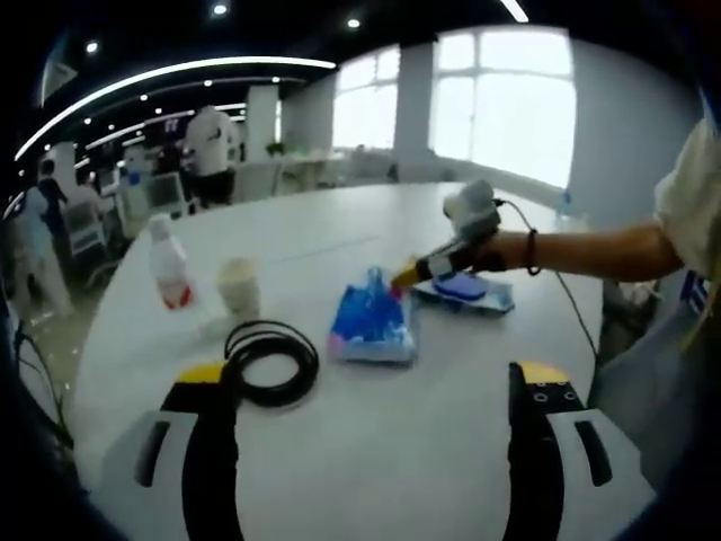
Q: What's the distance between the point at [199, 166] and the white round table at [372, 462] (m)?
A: around 2.619 m
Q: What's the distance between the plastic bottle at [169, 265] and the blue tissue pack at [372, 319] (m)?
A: around 0.256 m
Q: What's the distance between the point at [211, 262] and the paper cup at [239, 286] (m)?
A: around 0.271 m
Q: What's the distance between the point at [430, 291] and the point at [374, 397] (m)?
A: around 0.209 m
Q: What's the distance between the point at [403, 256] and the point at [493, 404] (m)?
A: around 0.362 m
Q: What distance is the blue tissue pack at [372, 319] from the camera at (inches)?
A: around 11.2 in
